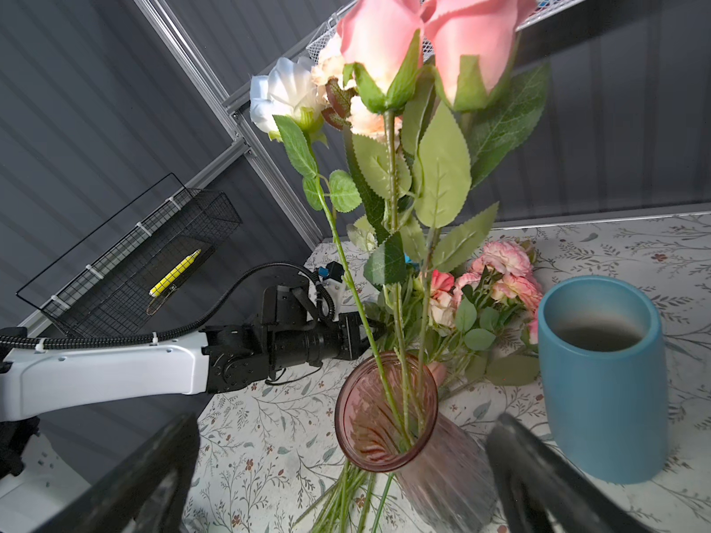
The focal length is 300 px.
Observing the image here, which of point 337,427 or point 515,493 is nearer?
point 515,493

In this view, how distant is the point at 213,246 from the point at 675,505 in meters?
0.766

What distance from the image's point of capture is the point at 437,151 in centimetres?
17.1

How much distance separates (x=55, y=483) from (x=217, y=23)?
0.829 meters

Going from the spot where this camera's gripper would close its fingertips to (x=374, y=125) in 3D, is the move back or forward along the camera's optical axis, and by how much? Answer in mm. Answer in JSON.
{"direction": "forward", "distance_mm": 118}

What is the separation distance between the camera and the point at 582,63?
42.4 cm

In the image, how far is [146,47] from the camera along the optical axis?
71.4 centimetres

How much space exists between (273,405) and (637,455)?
0.570 metres

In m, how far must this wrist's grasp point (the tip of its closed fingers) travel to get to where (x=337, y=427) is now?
0.199

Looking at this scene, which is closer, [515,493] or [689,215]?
[515,493]

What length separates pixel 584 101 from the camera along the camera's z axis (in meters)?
0.453

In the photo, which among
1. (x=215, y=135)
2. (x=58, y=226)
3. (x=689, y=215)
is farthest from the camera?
(x=215, y=135)

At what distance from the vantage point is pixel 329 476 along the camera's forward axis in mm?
476

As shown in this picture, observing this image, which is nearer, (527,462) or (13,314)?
(527,462)

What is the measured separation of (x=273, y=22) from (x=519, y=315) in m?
0.702

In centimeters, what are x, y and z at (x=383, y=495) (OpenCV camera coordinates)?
(3.7, 29.5, 41.8)

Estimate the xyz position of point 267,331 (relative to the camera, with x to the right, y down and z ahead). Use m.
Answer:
(-0.116, 0.079, 0.390)

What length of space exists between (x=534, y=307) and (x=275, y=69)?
42.6 centimetres

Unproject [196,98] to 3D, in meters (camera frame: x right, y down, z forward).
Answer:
(-0.440, -0.432, 0.805)

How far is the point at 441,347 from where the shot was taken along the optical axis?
0.497m

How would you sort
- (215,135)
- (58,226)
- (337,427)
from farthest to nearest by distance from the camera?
(215,135) > (58,226) > (337,427)

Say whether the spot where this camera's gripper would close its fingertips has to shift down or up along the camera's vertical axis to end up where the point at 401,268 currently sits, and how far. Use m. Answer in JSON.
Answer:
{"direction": "up", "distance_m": 0.048}

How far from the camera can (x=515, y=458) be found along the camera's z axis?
0.283ft

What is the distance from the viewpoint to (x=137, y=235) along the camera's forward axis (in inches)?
26.32

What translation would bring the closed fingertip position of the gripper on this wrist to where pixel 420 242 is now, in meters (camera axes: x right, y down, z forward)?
(0.047, -0.065, 0.116)

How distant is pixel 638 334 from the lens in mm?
235

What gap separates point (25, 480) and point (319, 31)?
27.45 inches
